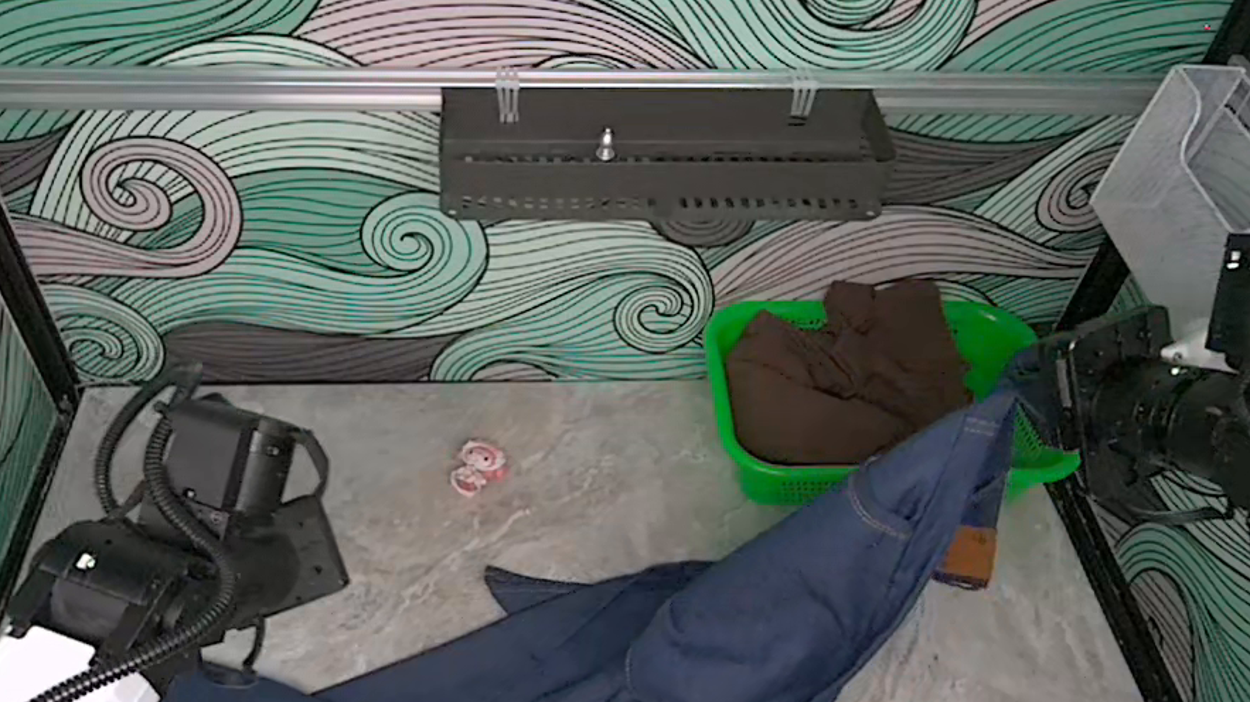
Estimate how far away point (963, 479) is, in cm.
68.8
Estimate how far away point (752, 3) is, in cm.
94.3
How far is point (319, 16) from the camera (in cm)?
95.3
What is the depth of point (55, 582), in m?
0.48
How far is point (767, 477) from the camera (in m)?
1.05
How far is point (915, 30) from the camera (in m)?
0.96
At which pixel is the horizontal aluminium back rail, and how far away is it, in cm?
(861, 85), 97.9 cm
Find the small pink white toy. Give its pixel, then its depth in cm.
(477, 462), 113.3 cm
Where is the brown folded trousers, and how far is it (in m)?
(782, 358), 1.159 m
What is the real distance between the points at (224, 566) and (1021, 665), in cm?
82.0
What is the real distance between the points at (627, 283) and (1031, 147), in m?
0.44
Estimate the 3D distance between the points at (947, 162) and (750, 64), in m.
0.24
